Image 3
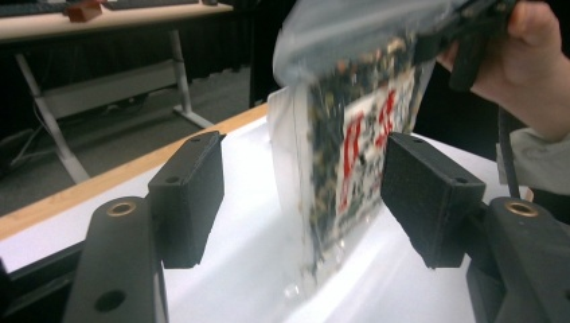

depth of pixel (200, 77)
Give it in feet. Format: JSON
{"result_ft": 8}
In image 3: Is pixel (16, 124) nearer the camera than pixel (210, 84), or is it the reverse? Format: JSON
{"result": "pixel (16, 124)"}
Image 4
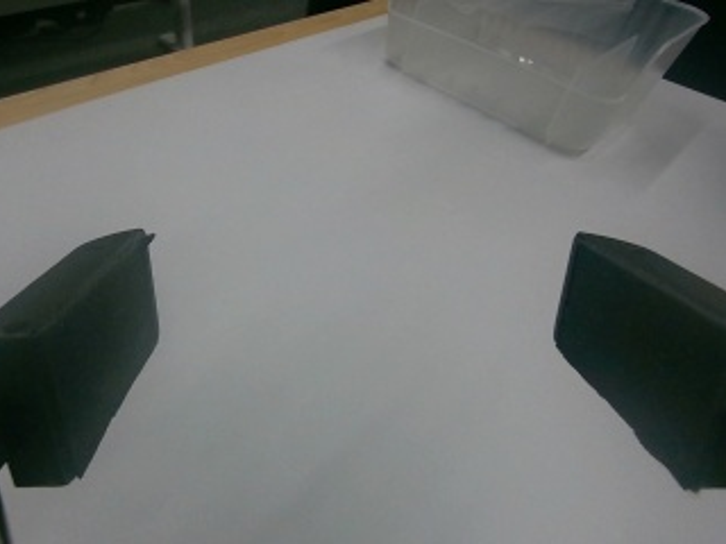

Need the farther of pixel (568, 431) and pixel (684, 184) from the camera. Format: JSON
{"result": "pixel (684, 184)"}
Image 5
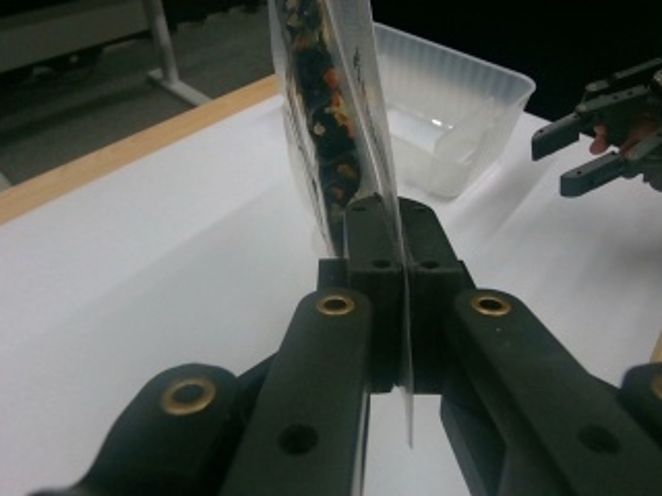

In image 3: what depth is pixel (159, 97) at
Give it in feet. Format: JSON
{"result_ft": 7}
